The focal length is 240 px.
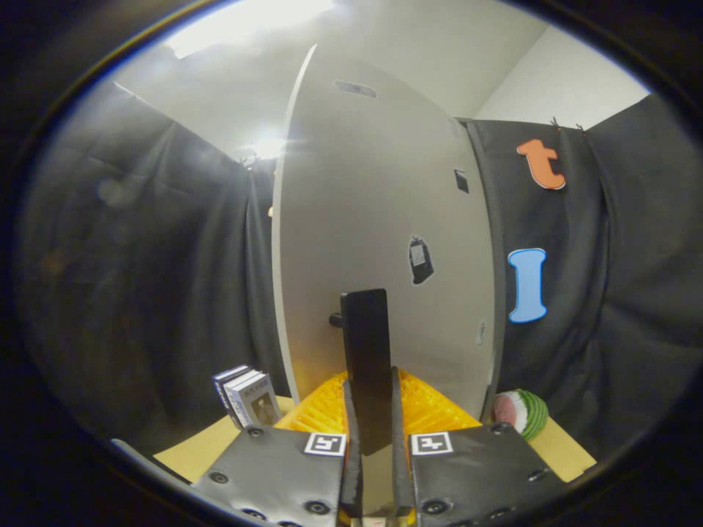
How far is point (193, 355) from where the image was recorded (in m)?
0.713

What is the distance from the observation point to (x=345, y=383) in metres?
0.117

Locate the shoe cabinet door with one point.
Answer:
(382, 205)

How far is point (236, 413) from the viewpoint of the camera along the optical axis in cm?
51.9

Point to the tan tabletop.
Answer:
(200,450)

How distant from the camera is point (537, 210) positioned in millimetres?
695

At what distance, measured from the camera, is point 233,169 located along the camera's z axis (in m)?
1.103

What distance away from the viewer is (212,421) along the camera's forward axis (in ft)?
1.995

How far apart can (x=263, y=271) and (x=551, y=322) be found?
1269 mm

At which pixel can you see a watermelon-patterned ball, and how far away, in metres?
(522, 413), 0.386 metres

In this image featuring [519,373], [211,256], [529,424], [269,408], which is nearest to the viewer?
[529,424]

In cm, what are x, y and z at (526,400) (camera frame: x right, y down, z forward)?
(46.7, 43.3, 42.0)

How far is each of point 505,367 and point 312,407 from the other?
984mm

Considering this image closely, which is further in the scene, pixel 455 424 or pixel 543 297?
pixel 543 297

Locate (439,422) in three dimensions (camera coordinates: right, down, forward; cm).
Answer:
(3.3, 7.5, 7.3)

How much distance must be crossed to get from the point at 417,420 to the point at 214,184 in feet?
4.058

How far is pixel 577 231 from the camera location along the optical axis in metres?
0.619

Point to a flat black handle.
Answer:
[365,344]

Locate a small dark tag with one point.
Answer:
[420,260]

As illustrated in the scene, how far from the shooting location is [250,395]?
1.781 ft

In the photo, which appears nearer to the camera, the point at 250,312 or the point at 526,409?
the point at 526,409

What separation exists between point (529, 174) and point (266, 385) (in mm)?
1288
